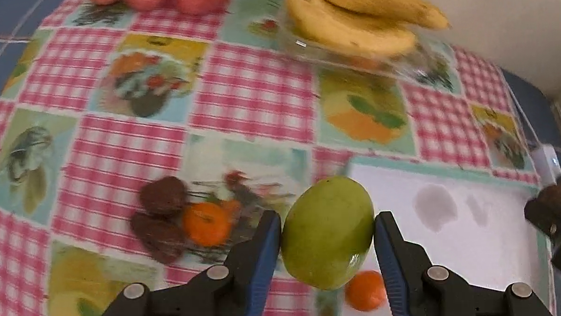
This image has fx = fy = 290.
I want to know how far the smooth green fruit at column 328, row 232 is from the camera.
10.5 centimetres

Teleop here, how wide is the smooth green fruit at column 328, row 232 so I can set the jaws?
3.5 centimetres

